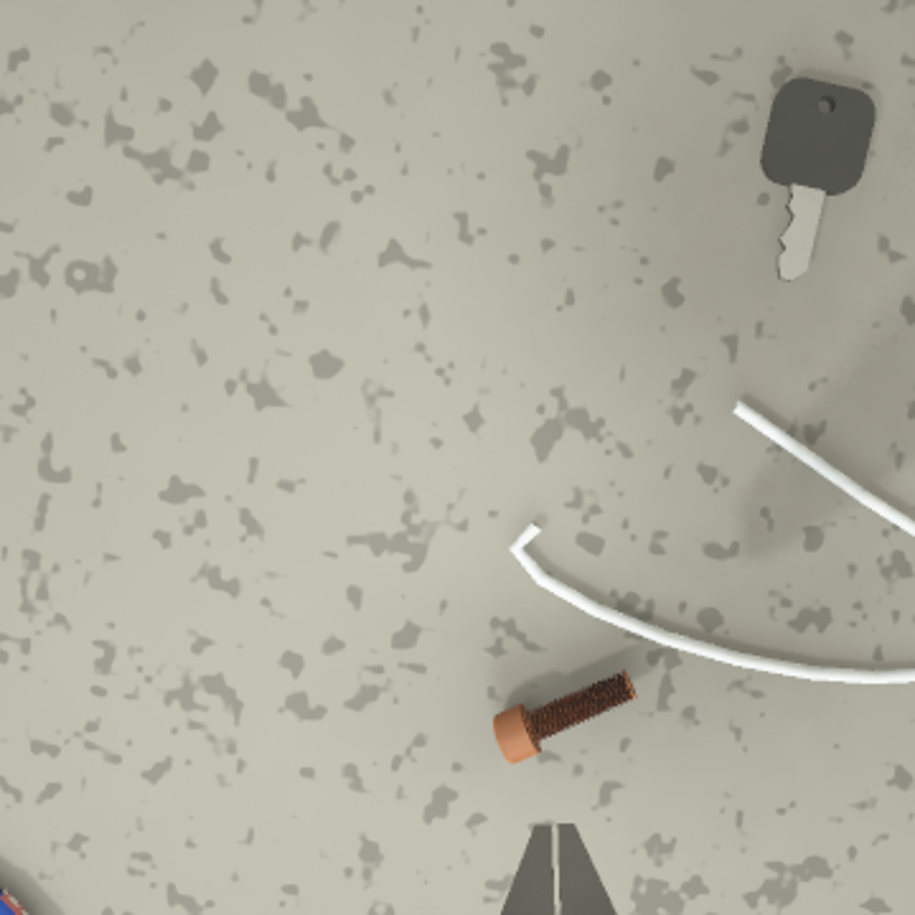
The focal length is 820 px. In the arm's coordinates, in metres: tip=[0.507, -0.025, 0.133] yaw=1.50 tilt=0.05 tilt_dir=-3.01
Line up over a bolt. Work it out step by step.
Bolt: pixel (557, 715)
Spot straight below the gripper: (553, 730)
Error right in the image ≈ 0.002 m
Error up in the image ≈ 0.004 m
Image right, in the arm's axes = (cos(yaw), sin(yaw)) = (cos(1.50), sin(1.50)) = (0.071, 0.997)
Image up, in the arm's axes = (-sin(yaw), cos(yaw)) = (-0.997, 0.071)
Move = error right · image right + error up · image up = 0.002 · (0.071, 0.997) + 0.004 · (-0.997, 0.071) = (-0.004, 0.002) m
Target = tip + move = (0.507, -0.025) + (-0.004, 0.002) = (0.503, -0.023) m
Distance to move = √((-0.004)² + 0.002²) = 0.004 m
Already lined up (within 0.02 m)? 0.004 < 0.02, so yes
